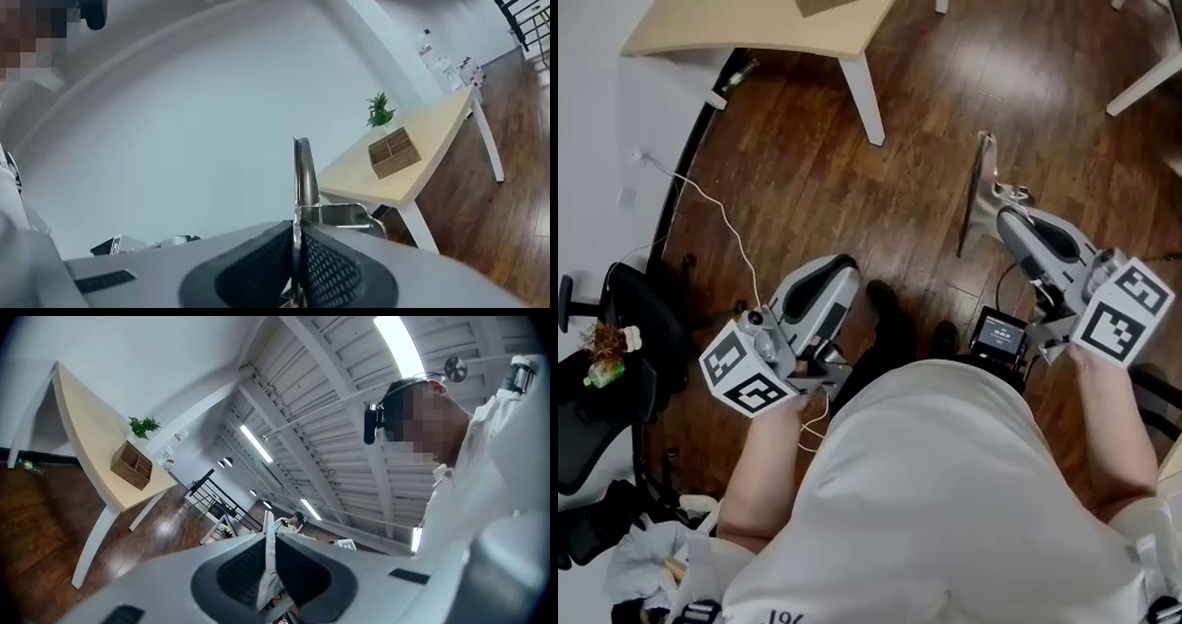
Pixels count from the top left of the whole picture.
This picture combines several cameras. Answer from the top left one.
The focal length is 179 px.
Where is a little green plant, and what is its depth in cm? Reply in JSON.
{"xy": [380, 109], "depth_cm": 106.0}
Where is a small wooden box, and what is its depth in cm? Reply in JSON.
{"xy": [392, 152], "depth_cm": 68.1}
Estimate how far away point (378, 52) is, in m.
1.737
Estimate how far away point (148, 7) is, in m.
1.179
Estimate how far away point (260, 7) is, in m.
1.632
